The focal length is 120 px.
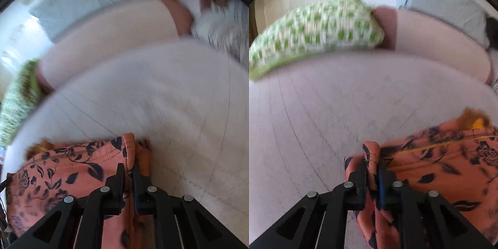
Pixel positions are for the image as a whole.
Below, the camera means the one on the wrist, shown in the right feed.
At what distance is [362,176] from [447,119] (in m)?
0.21

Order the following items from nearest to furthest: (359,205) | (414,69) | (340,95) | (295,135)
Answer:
1. (359,205)
2. (295,135)
3. (340,95)
4. (414,69)

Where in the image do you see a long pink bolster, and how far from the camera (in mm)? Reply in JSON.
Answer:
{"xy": [437, 44], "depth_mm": 355}

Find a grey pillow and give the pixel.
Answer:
(447, 17)

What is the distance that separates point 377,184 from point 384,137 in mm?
91

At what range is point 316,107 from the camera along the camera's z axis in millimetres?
192

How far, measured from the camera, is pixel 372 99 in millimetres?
217

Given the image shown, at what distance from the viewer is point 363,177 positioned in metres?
0.09

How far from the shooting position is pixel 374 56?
33.3 cm

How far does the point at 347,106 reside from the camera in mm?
201

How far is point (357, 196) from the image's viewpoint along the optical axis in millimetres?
69

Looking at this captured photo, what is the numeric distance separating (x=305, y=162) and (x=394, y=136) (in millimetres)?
136

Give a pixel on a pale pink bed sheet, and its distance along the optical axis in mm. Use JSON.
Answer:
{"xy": [303, 134], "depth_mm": 159}

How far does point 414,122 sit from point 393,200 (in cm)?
15.4

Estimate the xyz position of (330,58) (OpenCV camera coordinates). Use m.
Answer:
(-0.127, -0.202, 0.300)

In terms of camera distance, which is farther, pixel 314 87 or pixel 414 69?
pixel 414 69

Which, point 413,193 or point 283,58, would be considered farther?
point 283,58

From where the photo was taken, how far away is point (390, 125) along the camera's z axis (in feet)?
0.61

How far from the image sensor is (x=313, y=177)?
127 mm

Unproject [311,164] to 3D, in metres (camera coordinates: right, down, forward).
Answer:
(-0.083, 0.053, 0.136)
